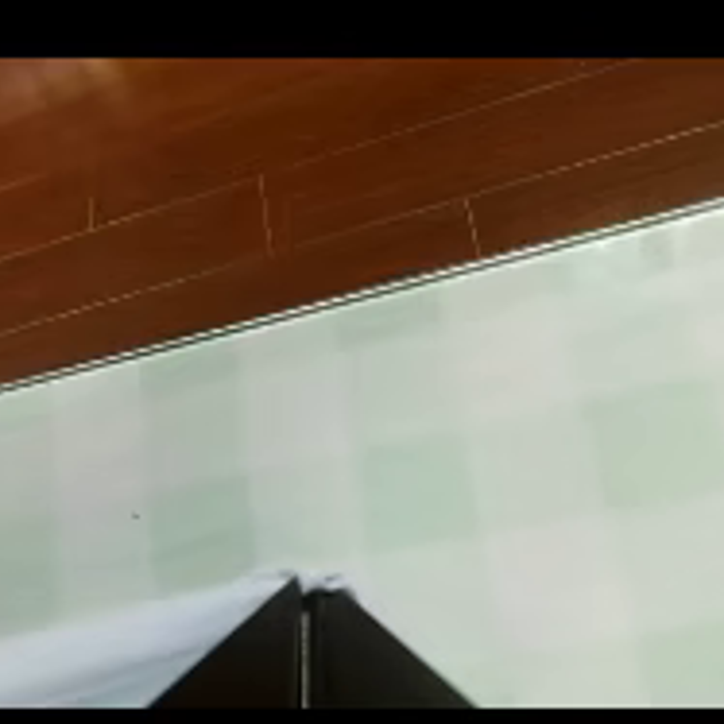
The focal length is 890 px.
point (x=180, y=590) z distance from camera: 31.0 centimetres
point (x=253, y=416) z-depth: 32.2 centimetres
distance camera to point (x=272, y=687): 13.5 centimetres
estimated depth of point (x=590, y=667): 26.6 centimetres
point (x=439, y=423) depth value: 30.3 centimetres
